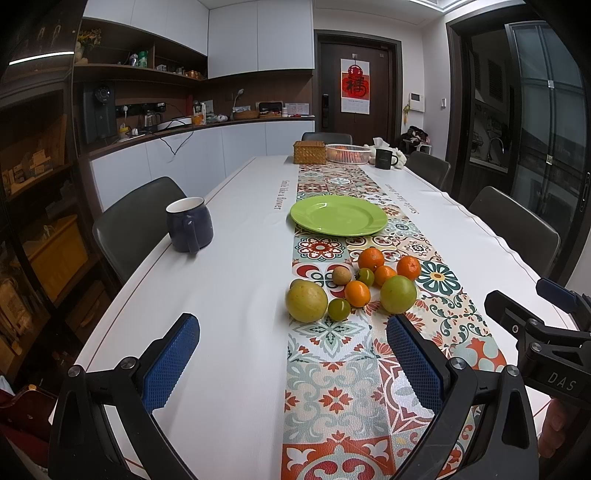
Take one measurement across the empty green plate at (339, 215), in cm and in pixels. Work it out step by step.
True span: about 21.7 cm
Edges: (290, 210), (387, 220)
Span in the image = sqrt((387 - 290)^2 + (220 - 210)^2) = 98 px
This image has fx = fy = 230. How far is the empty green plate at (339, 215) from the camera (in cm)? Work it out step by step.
Distance = focal length * true span / span in the image = 230 * 21.7 / 98 = 50.9 cm
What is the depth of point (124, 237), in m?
0.392
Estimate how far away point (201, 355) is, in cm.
22.6
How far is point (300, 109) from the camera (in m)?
1.992
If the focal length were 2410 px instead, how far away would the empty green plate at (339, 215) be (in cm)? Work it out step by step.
Distance = focal length * true span / span in the image = 2410 * 21.7 / 98 = 533.6 cm
